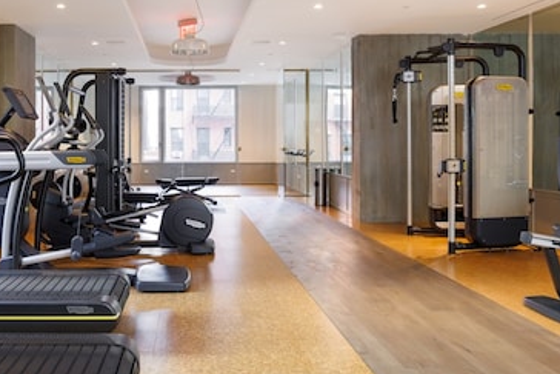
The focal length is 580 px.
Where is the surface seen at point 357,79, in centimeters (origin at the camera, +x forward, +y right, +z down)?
(877, 114, -161)

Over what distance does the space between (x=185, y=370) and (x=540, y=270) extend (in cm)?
403

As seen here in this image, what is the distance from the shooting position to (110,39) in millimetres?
8999

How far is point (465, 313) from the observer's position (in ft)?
13.7

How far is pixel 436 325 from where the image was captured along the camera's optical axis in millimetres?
3859

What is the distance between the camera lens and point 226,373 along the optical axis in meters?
2.92

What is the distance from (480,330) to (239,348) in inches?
61.7

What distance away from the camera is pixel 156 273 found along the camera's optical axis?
469 cm

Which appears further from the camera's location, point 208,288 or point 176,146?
point 176,146

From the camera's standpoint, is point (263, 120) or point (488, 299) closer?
point (488, 299)

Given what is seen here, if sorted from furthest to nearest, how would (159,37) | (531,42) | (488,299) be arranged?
(159,37)
(531,42)
(488,299)

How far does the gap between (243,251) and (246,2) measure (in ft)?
13.2

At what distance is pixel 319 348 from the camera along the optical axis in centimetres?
334

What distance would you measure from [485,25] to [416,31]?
93 centimetres

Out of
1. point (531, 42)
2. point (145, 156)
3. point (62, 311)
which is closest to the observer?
point (62, 311)

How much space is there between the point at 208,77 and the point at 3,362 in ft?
42.7

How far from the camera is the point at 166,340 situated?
132 inches

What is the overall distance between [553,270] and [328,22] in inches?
191

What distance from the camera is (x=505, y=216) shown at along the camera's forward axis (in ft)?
21.9

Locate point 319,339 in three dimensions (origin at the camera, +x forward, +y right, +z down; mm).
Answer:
(3500, 224, 907)

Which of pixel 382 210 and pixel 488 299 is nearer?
pixel 488 299

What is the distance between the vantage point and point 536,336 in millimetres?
3714

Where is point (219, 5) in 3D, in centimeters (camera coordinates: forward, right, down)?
(858, -93, -274)
